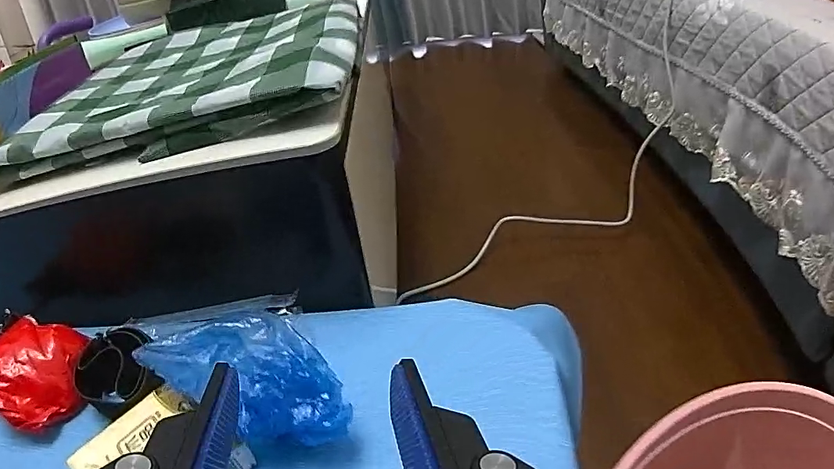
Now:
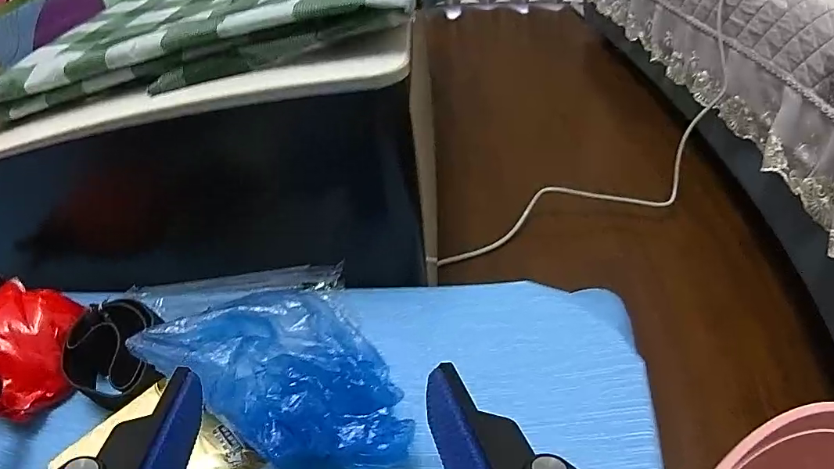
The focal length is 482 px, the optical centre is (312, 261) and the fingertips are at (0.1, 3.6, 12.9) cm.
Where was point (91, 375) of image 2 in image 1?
[98, 390]
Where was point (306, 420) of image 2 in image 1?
[267, 404]
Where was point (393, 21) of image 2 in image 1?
[328, 98]
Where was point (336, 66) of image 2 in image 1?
[286, 137]
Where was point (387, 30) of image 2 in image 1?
[324, 105]
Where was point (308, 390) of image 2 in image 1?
[268, 381]
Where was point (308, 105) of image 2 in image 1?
[266, 169]
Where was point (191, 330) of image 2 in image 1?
[180, 342]
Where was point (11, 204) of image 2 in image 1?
[19, 251]
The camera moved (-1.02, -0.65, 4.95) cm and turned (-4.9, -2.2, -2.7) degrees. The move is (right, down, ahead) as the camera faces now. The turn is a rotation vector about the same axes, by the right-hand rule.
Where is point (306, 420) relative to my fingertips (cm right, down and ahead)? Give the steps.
In image 1: (267, 404)
Lens distortion: small
Without the rotation = (267, 404) rotated by (4.9, 2.2, 2.7) degrees = (281, 358)
Parallax in y = 358 - 420 = -62 px
Pixels from centre = 358 - 261 = 97 px
Depth = (focal length · move down - pixels from centre · move ahead) / parallax = (482 · (-0.65) - 97 · 4.95) / (-62) = (-313.3 - 480.15) / (-62) = -793.45 / (-62) = 12.8 cm
Right of the camera ≈ -0.2 cm
Down from the camera ≈ 4.4 cm
Offset = (right, down, depth) - fingertips = (-0.2, 4.4, 12.8) - (0.1, 3.6, 12.9) = (-0.3, 0.8, -0.1) cm
If I closed now, would that point be between the fingertips? yes
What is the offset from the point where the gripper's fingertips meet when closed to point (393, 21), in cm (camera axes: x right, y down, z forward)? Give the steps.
In image 1: (328, 98)
Lens distortion: too large to triangulate
Estimated depth ≈ 15.3 cm
Right of the camera ≈ 2.9 cm
Down from the camera ≈ -8.4 cm
Offset = (right, down, depth) - fingertips = (2.9, -8.4, 15.3) - (0.1, 3.6, 12.9) = (2.8, -12.0, 2.4) cm
If I closed now, would that point be between the fingertips? no
